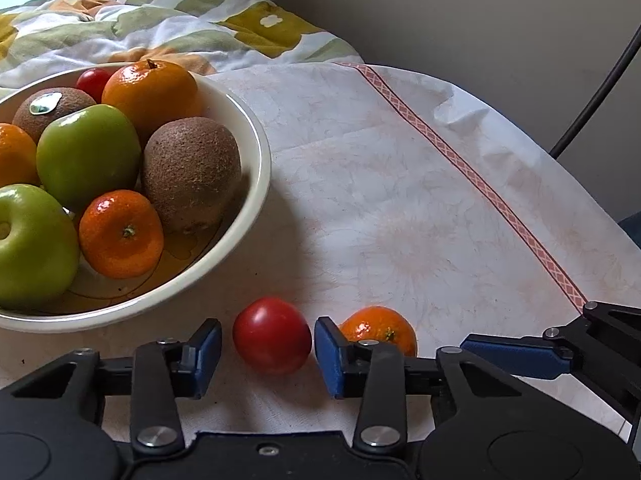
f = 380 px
Prompt: Judging by true size rather than image size, which is smaller: the red tomato at 270,332 or the green apple at 22,254?
Response: The red tomato.

Prompt: If the robot picked up the red tomato at 270,332, which horizontal direction would it need to carry it to reach the green apple at 22,254?
Response: Left.

Prompt: Hey, the place where the orange at 121,236 is: how would the green apple at 22,254 have to move to get there, in the camera's left/right, up/down and forward/back? I need it in inches.
Response: Right 1.3 inches; up 0.3 inches; forward 1.1 inches.

